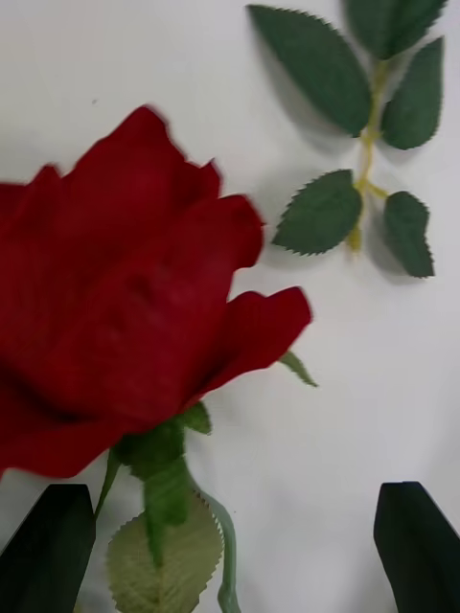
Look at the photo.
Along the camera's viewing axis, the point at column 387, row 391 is 6.8 in out.
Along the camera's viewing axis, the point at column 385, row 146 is 6.2 in out.
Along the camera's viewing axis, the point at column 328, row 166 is 5.8 in out.
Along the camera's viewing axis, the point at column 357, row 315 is 6.4 in out.
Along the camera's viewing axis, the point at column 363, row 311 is 6.4 in out.
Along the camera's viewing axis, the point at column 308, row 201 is 5.2 in out.
